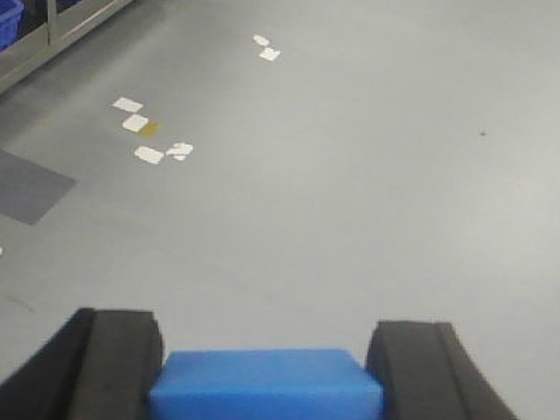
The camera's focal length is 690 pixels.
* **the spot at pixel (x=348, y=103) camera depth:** 6.3 feet
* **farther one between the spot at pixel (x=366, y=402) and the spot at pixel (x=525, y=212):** the spot at pixel (x=525, y=212)
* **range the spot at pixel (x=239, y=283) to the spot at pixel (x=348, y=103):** 2.3 feet
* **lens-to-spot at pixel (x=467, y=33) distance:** 7.5 feet
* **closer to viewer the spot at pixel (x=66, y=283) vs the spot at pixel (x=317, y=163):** the spot at pixel (x=66, y=283)
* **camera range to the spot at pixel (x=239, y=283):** 4.8 feet
